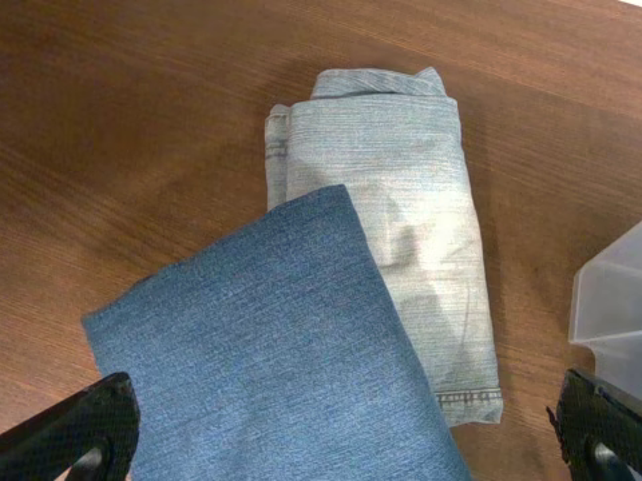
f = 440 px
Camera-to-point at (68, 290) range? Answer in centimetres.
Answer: 33.0
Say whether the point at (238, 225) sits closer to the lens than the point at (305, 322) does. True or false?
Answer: false
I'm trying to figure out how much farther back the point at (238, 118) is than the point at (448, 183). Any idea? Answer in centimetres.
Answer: 7.7
